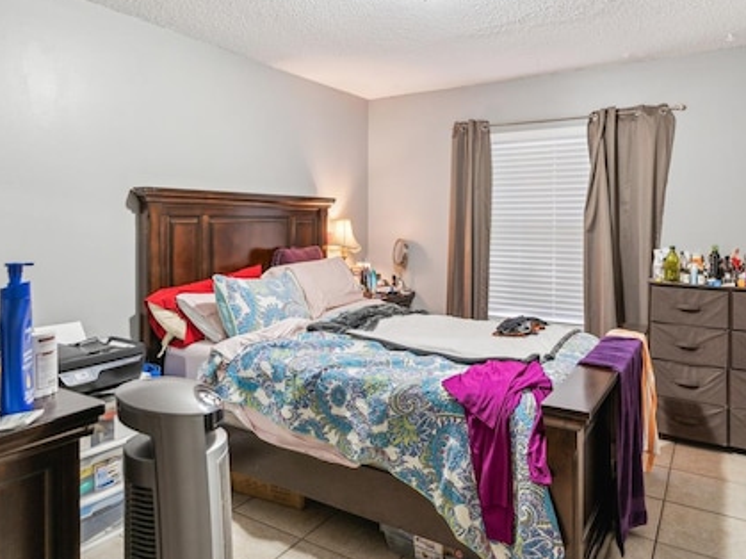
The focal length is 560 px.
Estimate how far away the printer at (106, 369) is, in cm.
251.3
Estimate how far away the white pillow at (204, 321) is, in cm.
311.9
